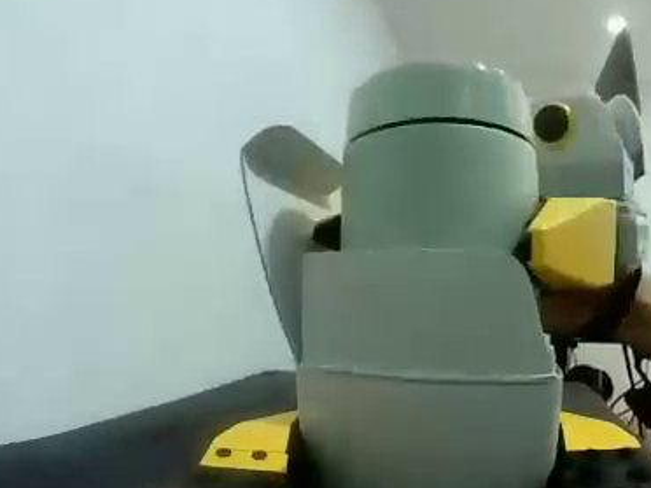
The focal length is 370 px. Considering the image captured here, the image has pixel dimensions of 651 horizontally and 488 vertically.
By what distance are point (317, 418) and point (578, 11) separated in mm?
2308

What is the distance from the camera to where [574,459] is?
0.205ft

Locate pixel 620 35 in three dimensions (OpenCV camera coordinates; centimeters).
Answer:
(59.5, -47.0, 51.0)

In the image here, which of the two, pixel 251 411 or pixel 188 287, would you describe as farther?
pixel 188 287

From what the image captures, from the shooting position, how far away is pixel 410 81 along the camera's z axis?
9.1cm

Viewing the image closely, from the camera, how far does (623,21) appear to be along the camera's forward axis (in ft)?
4.319

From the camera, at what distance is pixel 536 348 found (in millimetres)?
71

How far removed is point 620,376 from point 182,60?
2.974m

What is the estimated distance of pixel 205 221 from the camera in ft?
2.232

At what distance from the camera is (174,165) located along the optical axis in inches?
23.76

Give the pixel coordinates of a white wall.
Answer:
[76,149]

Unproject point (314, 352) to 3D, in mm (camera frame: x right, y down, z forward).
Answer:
(-4, 28, 93)

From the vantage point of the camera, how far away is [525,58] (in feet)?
6.337

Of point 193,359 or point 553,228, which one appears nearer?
point 553,228

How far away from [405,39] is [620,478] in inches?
94.16

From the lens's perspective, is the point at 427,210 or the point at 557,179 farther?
the point at 557,179

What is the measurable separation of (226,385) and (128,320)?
0.825 ft

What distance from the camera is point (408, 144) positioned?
0.089m
